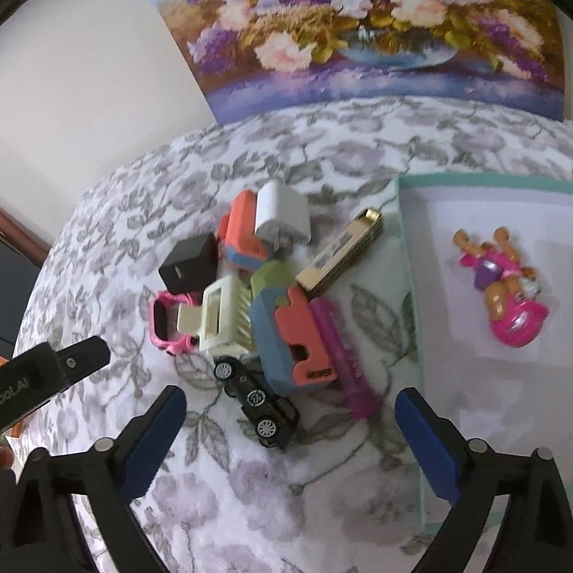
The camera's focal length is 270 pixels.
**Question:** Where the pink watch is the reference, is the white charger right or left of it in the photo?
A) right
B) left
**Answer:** A) right

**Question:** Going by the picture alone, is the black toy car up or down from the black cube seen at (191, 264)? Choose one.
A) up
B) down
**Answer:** B) down

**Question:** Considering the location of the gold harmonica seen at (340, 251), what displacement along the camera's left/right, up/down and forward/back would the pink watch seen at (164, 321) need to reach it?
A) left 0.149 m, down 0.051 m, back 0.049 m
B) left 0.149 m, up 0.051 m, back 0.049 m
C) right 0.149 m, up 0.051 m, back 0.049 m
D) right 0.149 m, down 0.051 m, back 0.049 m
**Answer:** C) right 0.149 m, up 0.051 m, back 0.049 m

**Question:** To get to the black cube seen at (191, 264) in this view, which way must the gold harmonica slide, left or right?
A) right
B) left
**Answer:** B) left

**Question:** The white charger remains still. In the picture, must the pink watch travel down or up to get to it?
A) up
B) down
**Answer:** A) up

